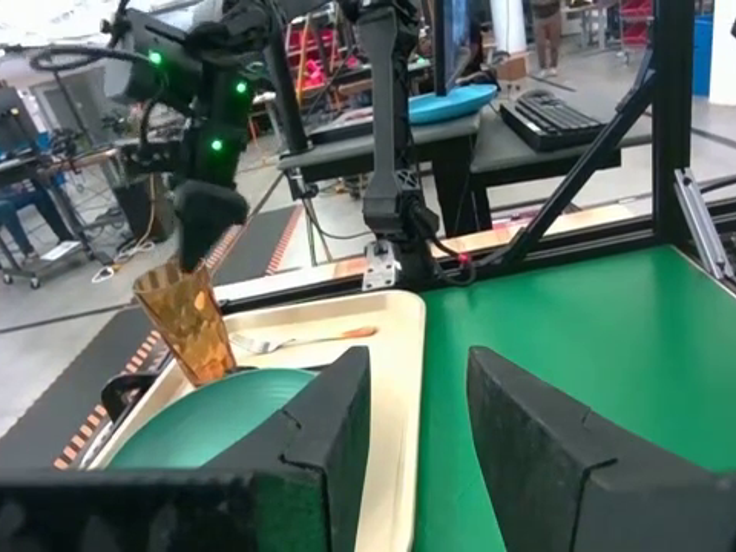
What's the range from the camera to the surface at (210, 224)? Use centimeters. Format: JSON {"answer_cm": 49.6}
I wonder if the surface at (477, 482) is further away from the camera than the surface at (494, 305). Format: JSON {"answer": false}
How far does the surface at (655, 285) lie from the point of view of this shot? Use centimeters. Format: JSON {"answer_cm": 75.7}
How far does the surface at (594, 160) lie from the point of view of this shot? Use centimeters. Format: JSON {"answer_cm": 84.9}
Of the surface at (66, 377) and the surface at (630, 341), which one is farther from the camera? Format: JSON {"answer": "surface at (66, 377)"}
